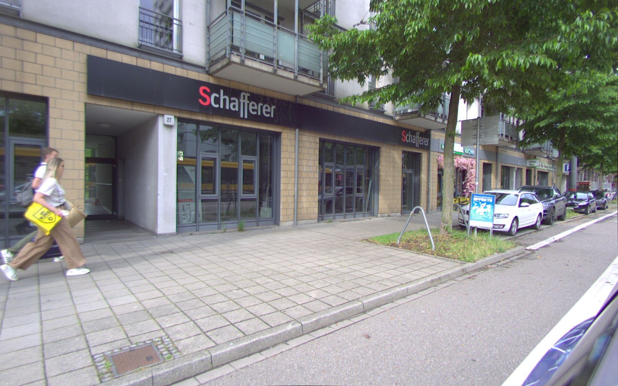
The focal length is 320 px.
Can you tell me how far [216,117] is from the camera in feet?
29.0

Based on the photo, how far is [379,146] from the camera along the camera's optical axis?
45.8ft

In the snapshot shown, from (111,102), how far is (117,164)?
5.30 meters

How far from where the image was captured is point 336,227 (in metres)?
10.3

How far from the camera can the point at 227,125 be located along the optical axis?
9454 millimetres

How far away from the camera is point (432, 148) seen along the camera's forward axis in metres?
16.5

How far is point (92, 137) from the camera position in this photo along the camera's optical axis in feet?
43.2

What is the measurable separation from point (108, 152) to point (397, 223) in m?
12.3

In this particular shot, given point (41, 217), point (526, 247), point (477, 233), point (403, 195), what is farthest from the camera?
point (403, 195)

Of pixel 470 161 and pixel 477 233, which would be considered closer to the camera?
pixel 477 233

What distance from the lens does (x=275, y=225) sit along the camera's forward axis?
10.4 metres

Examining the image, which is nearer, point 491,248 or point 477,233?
point 491,248

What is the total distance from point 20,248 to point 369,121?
11293 mm

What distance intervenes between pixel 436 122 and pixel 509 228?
604cm

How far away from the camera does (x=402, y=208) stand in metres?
15.6

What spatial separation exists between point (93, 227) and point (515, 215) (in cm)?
1312

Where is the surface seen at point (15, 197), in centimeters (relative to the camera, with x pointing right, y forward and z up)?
(-455, 502, -12)

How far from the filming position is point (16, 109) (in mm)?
7755

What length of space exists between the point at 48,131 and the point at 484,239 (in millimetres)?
10362

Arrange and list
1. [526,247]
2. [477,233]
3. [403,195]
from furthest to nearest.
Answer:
[403,195]
[477,233]
[526,247]

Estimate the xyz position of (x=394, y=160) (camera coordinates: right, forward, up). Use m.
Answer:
(4.04, 14.38, 1.23)

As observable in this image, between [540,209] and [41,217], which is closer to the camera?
[41,217]

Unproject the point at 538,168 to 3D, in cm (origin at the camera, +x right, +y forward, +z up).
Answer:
(2123, 2898, 183)
